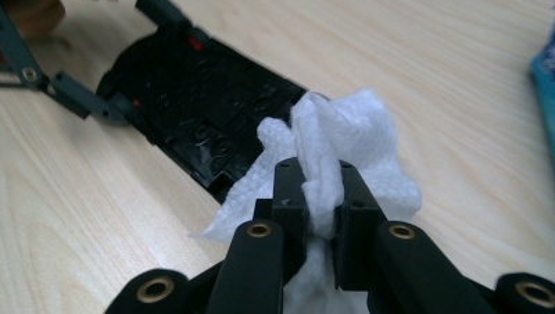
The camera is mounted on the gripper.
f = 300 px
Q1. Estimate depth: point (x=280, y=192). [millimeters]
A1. 81

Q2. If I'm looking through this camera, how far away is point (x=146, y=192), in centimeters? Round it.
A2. 16

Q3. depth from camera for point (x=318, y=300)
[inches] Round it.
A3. 3

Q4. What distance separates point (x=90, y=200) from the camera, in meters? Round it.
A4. 0.16

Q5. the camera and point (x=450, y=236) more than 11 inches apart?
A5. no

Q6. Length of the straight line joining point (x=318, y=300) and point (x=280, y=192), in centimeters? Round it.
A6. 3

